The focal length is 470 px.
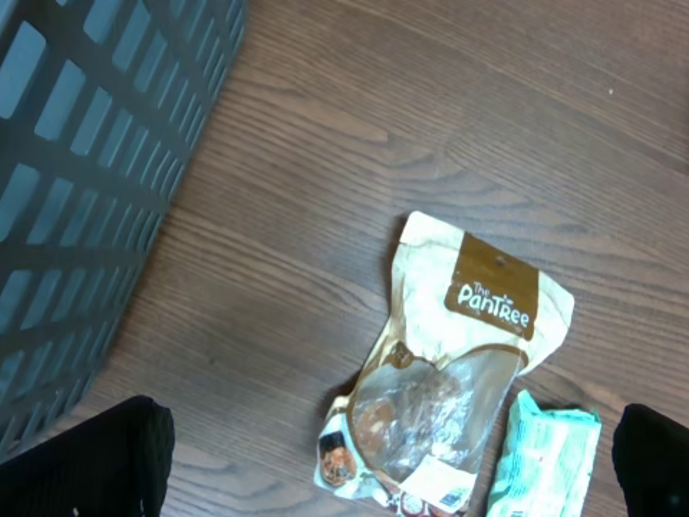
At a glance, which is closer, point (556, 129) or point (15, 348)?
point (15, 348)

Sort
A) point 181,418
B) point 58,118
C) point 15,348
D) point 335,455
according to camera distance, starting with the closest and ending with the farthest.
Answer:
point 58,118
point 15,348
point 335,455
point 181,418

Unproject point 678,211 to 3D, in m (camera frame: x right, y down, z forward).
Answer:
(0.295, -0.041, 0.383)

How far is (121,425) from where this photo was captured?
8.6 centimetres

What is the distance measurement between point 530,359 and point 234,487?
0.243 metres

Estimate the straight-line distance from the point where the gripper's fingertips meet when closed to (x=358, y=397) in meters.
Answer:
0.254

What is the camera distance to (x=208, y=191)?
370 millimetres

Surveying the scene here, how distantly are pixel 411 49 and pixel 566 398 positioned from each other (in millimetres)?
318

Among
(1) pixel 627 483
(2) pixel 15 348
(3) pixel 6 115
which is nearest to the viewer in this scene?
(1) pixel 627 483

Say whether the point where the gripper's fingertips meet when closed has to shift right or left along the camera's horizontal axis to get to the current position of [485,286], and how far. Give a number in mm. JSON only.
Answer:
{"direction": "right", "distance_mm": 93}

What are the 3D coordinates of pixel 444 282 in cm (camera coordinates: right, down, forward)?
(7.2, 1.7, 32.9)

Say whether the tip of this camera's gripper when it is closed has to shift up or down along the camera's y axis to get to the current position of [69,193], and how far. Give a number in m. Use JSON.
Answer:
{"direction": "up", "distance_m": 0.061}

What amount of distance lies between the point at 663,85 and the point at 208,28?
0.380 meters

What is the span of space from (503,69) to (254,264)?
26.2 cm

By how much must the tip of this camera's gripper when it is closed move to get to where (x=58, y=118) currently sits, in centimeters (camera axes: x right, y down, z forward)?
(-10.8, -8.3, 7.8)

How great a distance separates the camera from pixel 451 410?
1.062ft

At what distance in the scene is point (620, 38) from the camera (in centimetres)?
38.8

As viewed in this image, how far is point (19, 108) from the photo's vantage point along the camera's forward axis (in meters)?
0.150

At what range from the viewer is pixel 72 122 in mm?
181

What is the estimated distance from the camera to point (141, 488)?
9.2 cm

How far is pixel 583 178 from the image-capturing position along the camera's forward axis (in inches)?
15.01

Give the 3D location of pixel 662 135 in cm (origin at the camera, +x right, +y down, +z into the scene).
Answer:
(28.2, -10.9, 38.5)

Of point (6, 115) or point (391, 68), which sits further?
point (391, 68)

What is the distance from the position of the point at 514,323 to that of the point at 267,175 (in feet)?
0.712

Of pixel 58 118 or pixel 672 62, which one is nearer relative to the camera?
pixel 58 118

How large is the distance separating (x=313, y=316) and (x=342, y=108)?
16.7 centimetres

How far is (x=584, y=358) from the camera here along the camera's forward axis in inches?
14.75
